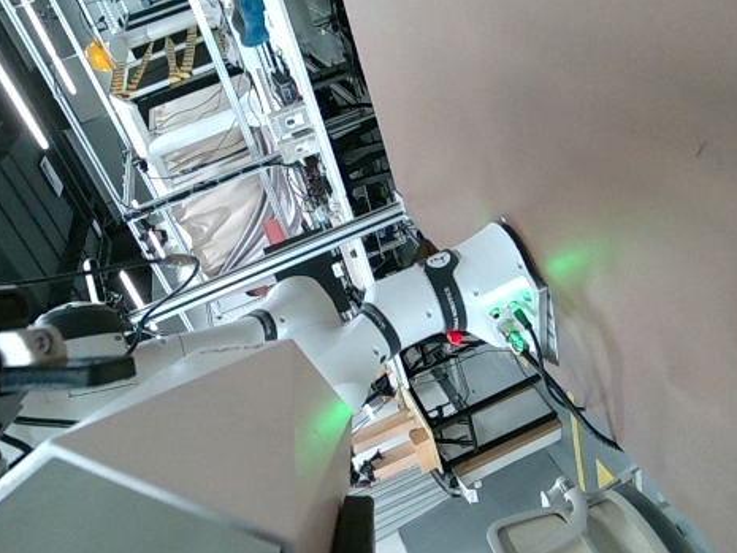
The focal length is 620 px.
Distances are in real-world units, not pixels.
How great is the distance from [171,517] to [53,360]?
0.627 ft

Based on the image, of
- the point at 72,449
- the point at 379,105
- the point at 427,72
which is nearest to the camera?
the point at 72,449

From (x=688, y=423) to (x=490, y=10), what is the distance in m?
0.537

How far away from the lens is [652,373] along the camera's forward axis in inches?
28.19

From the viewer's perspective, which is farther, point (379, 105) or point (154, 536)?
point (379, 105)

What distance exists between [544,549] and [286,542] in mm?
1849

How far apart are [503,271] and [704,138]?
47.1 centimetres

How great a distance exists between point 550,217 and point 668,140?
0.297m

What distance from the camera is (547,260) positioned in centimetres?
89.0

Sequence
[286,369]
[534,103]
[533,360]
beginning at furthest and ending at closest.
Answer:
[533,360] → [534,103] → [286,369]

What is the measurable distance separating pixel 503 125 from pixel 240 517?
806 millimetres

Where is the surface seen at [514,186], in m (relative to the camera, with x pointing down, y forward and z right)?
(-0.132, 0.901, 0.213)

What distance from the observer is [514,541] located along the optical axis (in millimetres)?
1794

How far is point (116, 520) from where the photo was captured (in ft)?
0.521

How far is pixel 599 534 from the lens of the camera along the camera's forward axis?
1.779 meters

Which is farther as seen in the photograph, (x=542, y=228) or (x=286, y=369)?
(x=542, y=228)

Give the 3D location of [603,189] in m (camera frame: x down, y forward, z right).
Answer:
(-0.094, 0.661, 0.253)

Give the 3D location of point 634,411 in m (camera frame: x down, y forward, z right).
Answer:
(0.180, 0.803, 0.355)

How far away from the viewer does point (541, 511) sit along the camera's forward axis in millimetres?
1843

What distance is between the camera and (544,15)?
0.640 metres

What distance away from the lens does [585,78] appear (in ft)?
2.002

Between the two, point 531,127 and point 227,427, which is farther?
point 531,127

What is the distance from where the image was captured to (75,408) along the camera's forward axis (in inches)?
15.62
